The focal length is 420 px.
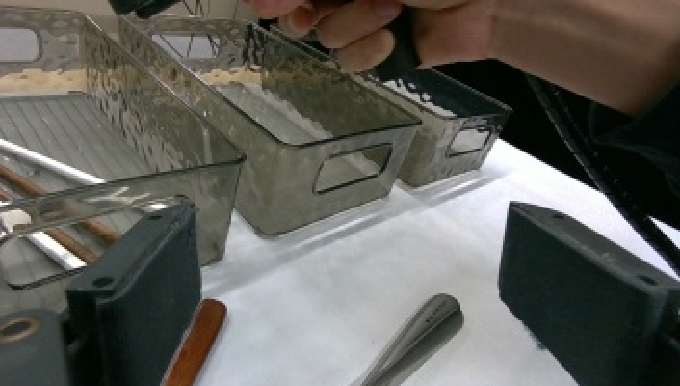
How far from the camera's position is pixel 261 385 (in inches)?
7.97

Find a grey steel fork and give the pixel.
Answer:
(392, 361)

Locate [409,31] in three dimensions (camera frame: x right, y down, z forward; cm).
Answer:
(3.3, -7.8, 20.6)

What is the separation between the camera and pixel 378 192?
0.371 meters

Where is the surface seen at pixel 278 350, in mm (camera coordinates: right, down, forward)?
(-33, 84, 222)

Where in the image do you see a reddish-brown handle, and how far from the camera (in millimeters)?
[183,361], 194 millimeters

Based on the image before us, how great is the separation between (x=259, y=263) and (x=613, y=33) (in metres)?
0.219

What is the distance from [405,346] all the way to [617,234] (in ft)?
1.122

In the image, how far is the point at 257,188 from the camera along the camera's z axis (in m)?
0.281

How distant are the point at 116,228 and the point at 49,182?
0.065m

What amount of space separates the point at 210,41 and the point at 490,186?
1.172 ft

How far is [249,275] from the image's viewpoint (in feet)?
0.857

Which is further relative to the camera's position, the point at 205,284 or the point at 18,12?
the point at 18,12

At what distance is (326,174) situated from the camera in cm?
38.6

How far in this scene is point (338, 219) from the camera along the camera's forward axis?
0.339 m

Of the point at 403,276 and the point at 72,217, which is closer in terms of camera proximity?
the point at 72,217

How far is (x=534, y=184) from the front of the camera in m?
0.516

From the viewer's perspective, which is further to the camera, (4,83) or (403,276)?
(4,83)

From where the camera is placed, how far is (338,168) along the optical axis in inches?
15.85
